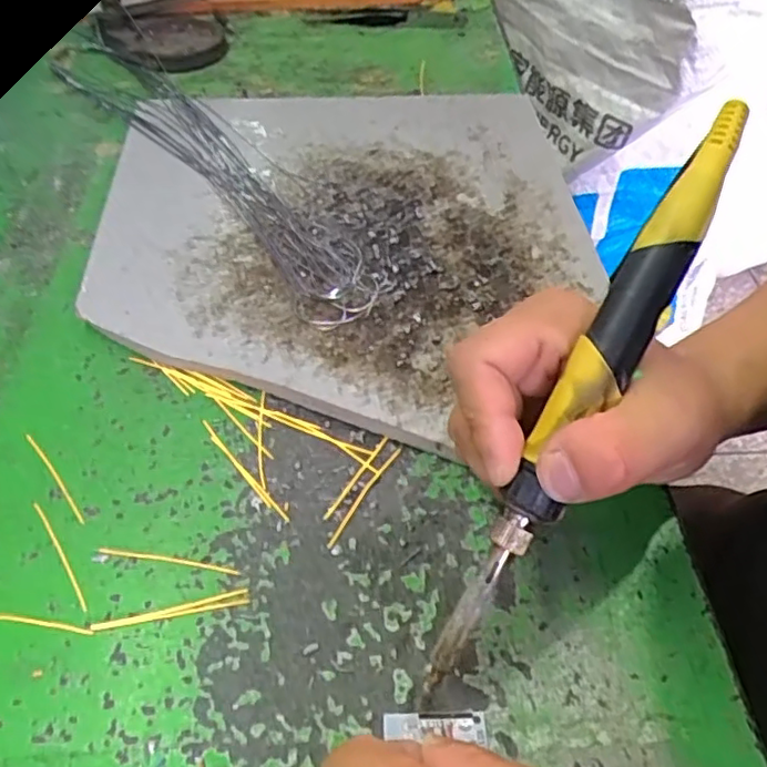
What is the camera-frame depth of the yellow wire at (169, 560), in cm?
25.3
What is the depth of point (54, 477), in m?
0.274
